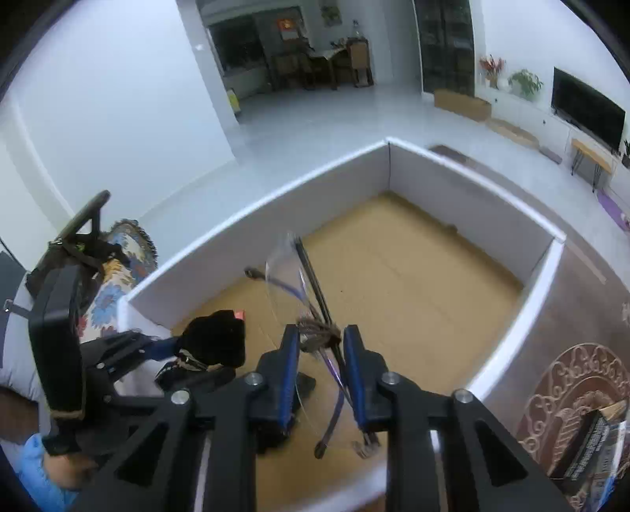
The camera sees the point at (393, 209) at a depth of 14.3 inches.
Measured point to point, the point at (393, 209) and the point at (387, 407) are 13.4 inches apart.
The estimated depth of the point at (387, 407) from the camera is 2.7 inches.
